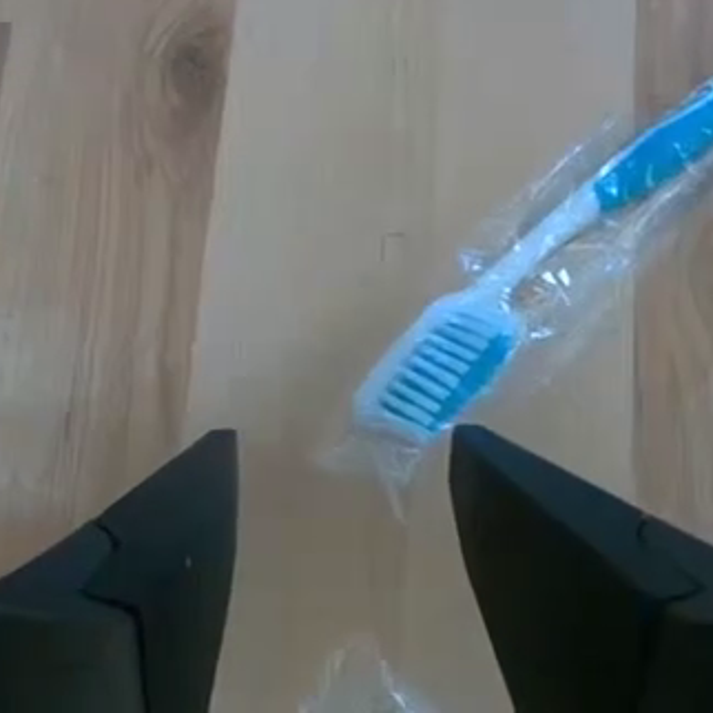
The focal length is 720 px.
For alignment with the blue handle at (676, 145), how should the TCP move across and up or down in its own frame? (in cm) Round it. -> right 7 cm / up 4 cm
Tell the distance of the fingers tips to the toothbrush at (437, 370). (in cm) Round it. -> 3 cm
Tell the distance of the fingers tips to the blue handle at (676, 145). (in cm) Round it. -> 10 cm
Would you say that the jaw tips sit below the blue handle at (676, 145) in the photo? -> yes
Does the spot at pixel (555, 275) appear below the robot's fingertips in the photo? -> no
